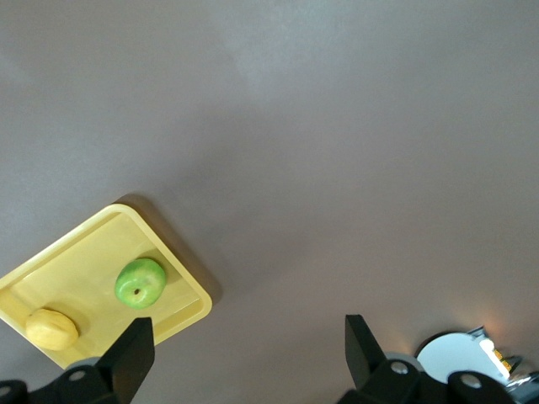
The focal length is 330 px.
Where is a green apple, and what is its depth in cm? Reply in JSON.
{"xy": [141, 281], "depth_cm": 53.1}
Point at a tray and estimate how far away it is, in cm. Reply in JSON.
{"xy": [68, 279], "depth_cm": 59.1}
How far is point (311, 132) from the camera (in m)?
0.521
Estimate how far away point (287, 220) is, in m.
0.574
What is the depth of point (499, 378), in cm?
60.8
